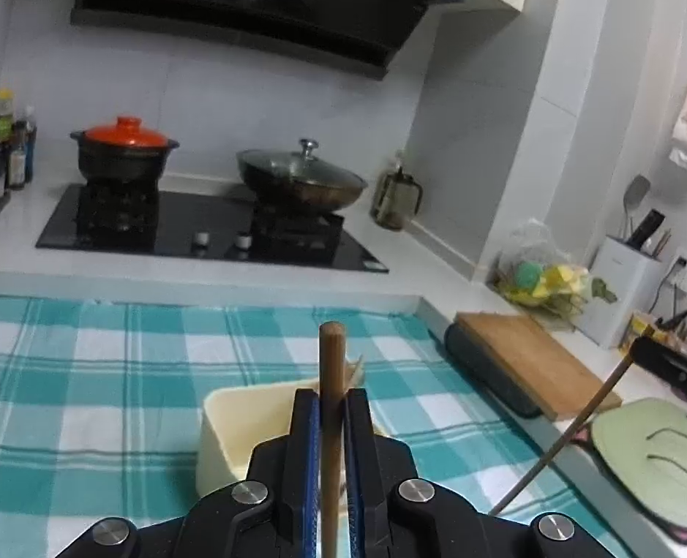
how far away is the point at (361, 311) from the camera in this shot
(A) 158 centimetres
(B) 91 centimetres
(B)
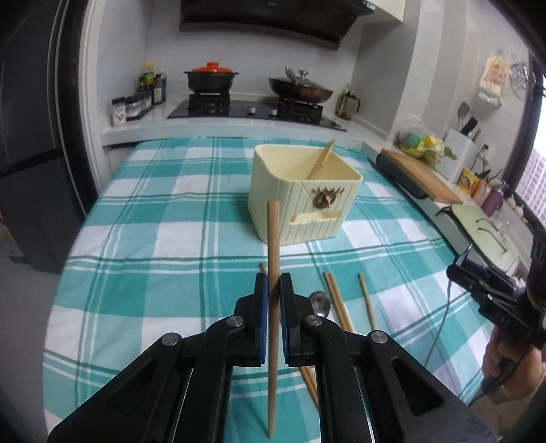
how far away is the point at (316, 227) from the camera in this shot
(A) 5 centimetres
(B) 10 centimetres
(C) 34 centimetres
(D) 18 centimetres
(C)
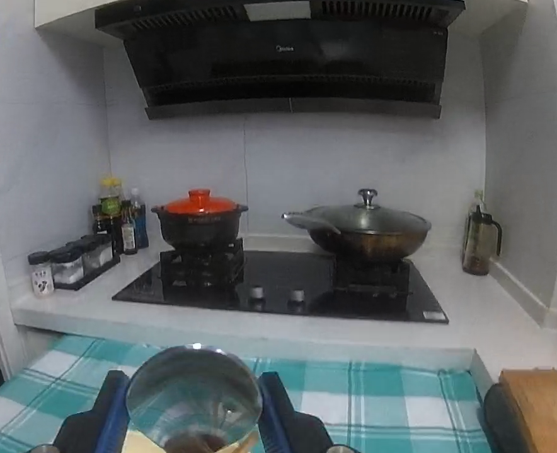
how far away is the point at (128, 86) from the camera in this shot
(A) 58 centimetres
(B) 118 centimetres
(C) 499 centimetres
(D) 243 centimetres
(B)
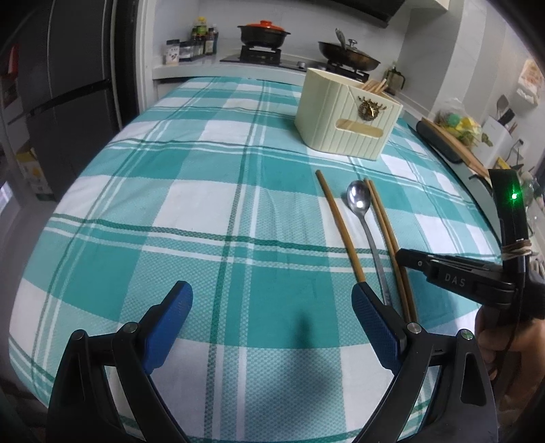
how far away is the point at (414, 92) from the camera in this shot
(A) 78 centimetres
(B) 143 centimetres
(A)
